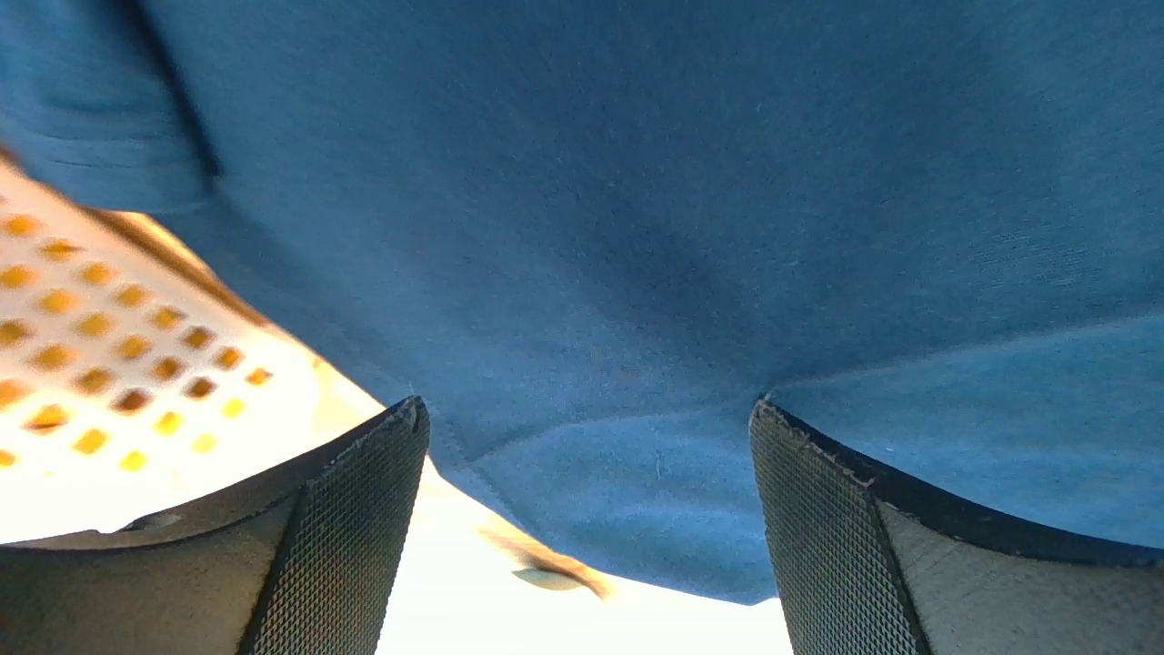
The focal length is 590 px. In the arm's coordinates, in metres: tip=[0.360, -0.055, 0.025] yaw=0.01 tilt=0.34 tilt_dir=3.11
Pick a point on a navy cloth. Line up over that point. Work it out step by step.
Navy cloth: at (604, 215)
Going straight down, the gripper lands at: (599, 379)
Gap right in the picture ≈ -0.001 m
Gap up in the picture ≈ 0.050 m
Picture right, in the arm's axes = (cos(yaw), sin(yaw)) = (cos(0.01), sin(0.01)) = (1.000, 0.010)
Picture up, in the arm's axes = (-sin(yaw), cos(yaw)) = (-0.010, 1.000)
Move = gap right * picture right + gap up * picture up = -0.001 * (1.000, 0.010) + 0.050 * (-0.010, 1.000) = (-0.002, 0.050) m
Goal = tip + move = (0.360, -0.055) + (-0.002, 0.050) = (0.358, -0.005) m
Length of the move = sqrt((-0.002)^2 + 0.050^2) = 0.050 m
Lined up already (within 0.02 m)? 0.050 >= 0.02, so no
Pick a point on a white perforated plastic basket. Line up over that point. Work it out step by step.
White perforated plastic basket: at (159, 394)
Going straight down, the gripper lands at: (599, 379)
Gap right in the picture ≈ -0.126 m
Gap up in the picture ≈ -0.020 m
Picture right, in the arm's axes = (cos(yaw), sin(yaw)) = (cos(0.01), sin(0.01)) = (1.000, 0.010)
Picture up, in the arm's axes = (-sin(yaw), cos(yaw)) = (-0.010, 1.000)
Move = gap right * picture right + gap up * picture up = -0.126 * (1.000, 0.010) + (-0.020) * (-0.010, 1.000) = (-0.126, -0.021) m
Goal = tip + move = (0.360, -0.055) + (-0.126, -0.021) = (0.234, -0.076) m
Length of the move = sqrt((-0.126)^2 + (-0.021)^2) = 0.128 m
Lined up already (within 0.02 m)? 0.128 >= 0.02, so no
